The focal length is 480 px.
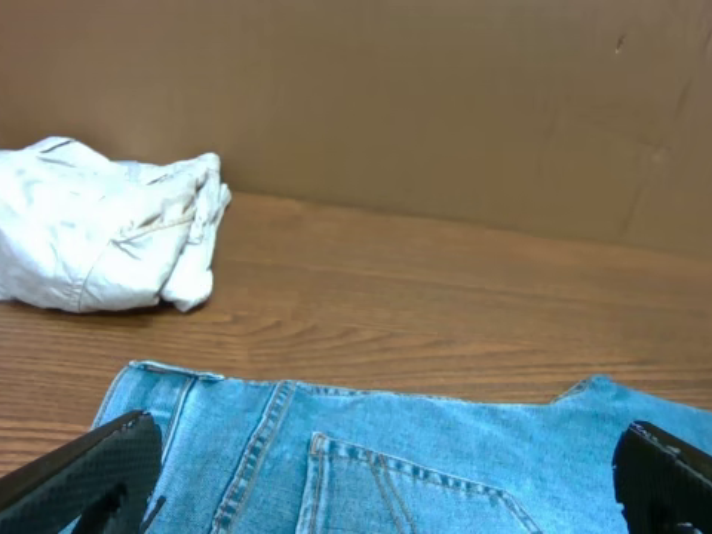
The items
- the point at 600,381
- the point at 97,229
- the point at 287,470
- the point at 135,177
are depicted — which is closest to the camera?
the point at 287,470

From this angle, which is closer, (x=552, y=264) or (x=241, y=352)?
(x=241, y=352)

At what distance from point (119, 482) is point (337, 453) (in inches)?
8.15

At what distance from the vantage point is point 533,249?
22.70 inches

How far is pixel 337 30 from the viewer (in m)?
0.51

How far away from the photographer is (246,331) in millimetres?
384

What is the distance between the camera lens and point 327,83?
0.55m

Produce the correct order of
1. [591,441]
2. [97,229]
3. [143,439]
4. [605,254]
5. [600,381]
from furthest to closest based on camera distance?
1. [605,254]
2. [97,229]
3. [600,381]
4. [591,441]
5. [143,439]

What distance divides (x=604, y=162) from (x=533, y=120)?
110mm

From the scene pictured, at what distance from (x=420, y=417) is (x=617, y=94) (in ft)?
1.48

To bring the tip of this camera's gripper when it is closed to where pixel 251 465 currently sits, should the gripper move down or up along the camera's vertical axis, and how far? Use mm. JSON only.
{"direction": "down", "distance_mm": 74}

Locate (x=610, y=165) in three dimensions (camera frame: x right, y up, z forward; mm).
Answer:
(316, 126, 574)

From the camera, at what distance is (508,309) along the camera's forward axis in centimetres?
45.6

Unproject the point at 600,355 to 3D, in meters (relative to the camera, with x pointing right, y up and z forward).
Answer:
(0.216, -0.078, 0.408)

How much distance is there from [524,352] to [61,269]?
362 mm

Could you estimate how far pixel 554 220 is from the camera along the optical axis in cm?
61.7

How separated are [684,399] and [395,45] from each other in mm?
440

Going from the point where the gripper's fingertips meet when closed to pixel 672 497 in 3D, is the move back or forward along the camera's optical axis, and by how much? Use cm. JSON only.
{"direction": "back", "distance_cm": 2.0}

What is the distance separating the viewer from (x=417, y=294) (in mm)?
461

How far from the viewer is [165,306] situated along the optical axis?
0.40 meters

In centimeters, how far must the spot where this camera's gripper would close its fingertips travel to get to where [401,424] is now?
21.9

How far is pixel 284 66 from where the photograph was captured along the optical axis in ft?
1.76

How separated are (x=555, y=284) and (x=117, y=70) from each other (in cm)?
53.8

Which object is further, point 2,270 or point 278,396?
point 2,270

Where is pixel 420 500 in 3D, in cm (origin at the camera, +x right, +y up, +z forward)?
(3.5, -12.6, 25.7)

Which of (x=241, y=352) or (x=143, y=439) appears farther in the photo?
(x=241, y=352)

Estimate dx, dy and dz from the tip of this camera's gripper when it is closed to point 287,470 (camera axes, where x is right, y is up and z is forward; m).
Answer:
(-0.044, -0.077, 0.169)
